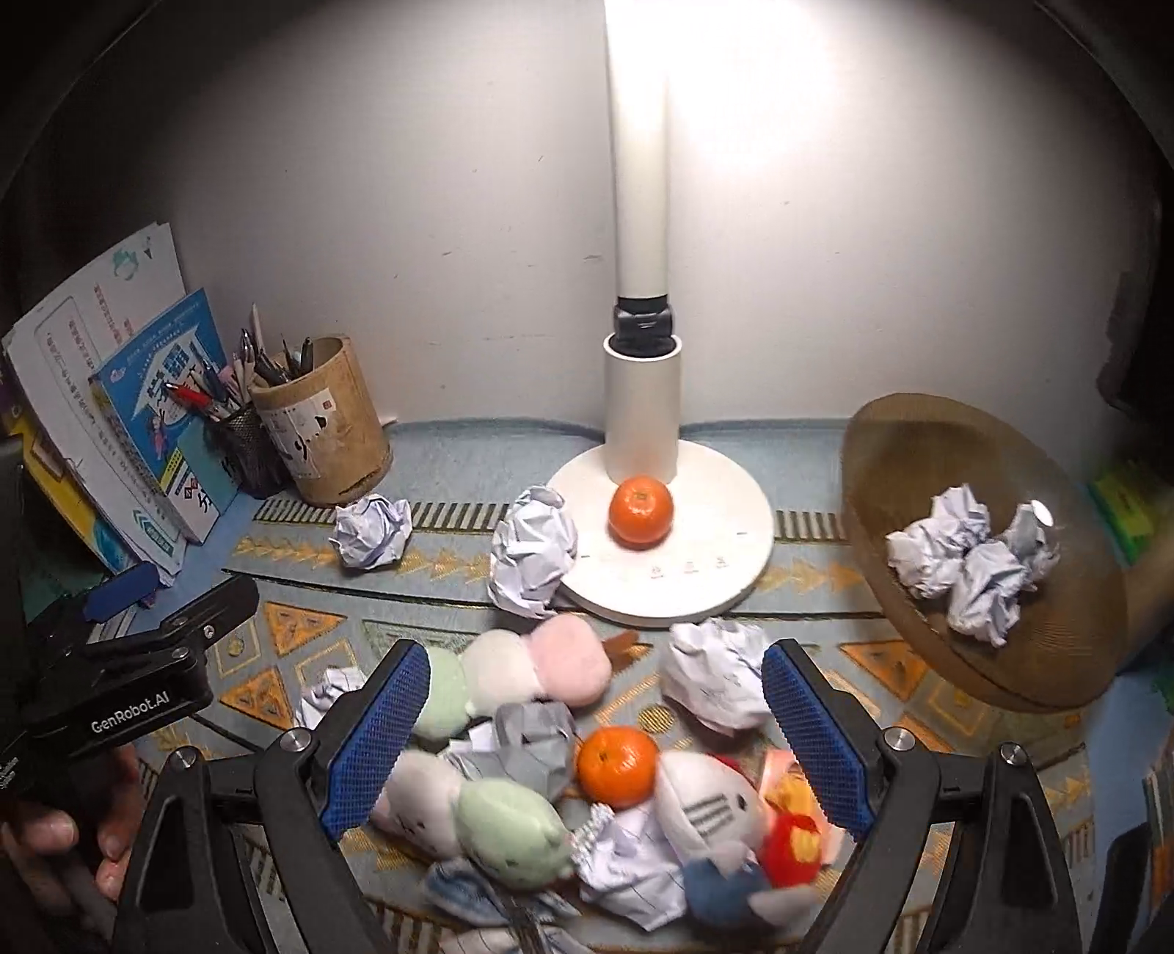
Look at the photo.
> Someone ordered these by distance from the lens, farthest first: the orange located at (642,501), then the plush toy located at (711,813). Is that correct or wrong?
Correct
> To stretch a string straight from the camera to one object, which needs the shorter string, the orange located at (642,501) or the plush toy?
The plush toy
